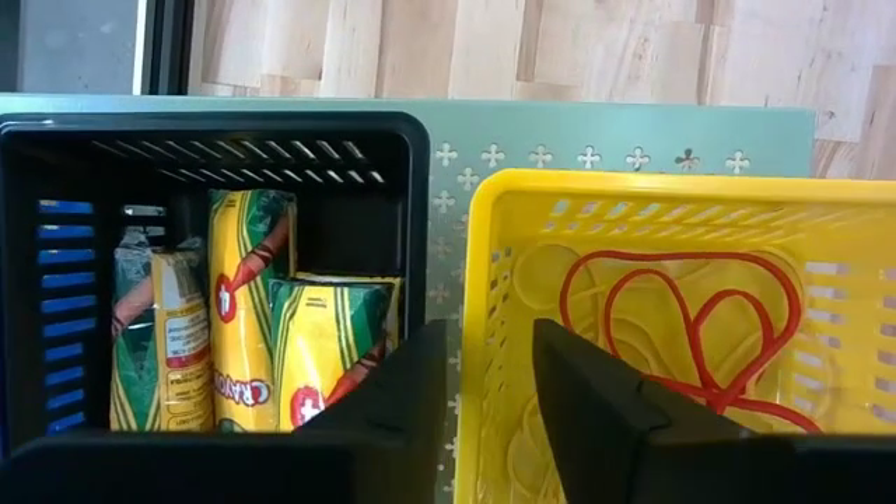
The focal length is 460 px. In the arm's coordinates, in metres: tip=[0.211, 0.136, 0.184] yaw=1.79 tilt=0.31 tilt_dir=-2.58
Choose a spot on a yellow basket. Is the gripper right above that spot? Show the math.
Yellow basket: pixel (549, 216)
Spot straight below the gripper: (493, 335)
Gap right in the image ≈ 0.015 m
Gap up in the image ≈ 0.029 m
Image right, in the arm's axes = (cos(yaw), sin(yaw)) = (cos(1.79), sin(1.79)) = (-0.217, 0.976)
Image up, in the arm's axes = (-sin(yaw), cos(yaw)) = (-0.976, -0.217)
Move = gap right × image right + gap up × image up = 0.015 × (-0.217, 0.976) + 0.029 × (-0.976, -0.217) = (-0.032, 0.008) m
Goal = tip + move = (0.211, 0.136) + (-0.032, 0.008) = (0.179, 0.144) m
Distance to move = √((-0.032)² + 0.008²) = 0.033 m
Lined up (within 0.02 m)? 0.033 ≥ 0.02, so no
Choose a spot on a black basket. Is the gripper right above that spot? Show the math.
Black basket: pixel (94, 167)
Spot straight below the gripper: (493, 335)
Gap right in the image ≈ -0.137 m
Gap up in the image ≈ 0.048 m
Image right, in the arm's axes = (cos(yaw), sin(yaw)) = (cos(1.79), sin(1.79)) = (-0.217, 0.976)
Image up, in the arm's axes = (-sin(yaw), cos(yaw)) = (-0.976, -0.217)
Move = gap right × image right + gap up × image up = -0.137 × (-0.217, 0.976) + 0.048 × (-0.976, -0.217) = (-0.017, -0.144) m
Goal = tip + move = (0.211, 0.136) + (-0.017, -0.144) = (0.194, -0.008) m
Distance to move = √((-0.017)² + (-0.144)²) = 0.145 m
Lined up (within 0.02 m)? 0.145 ≥ 0.02, so no
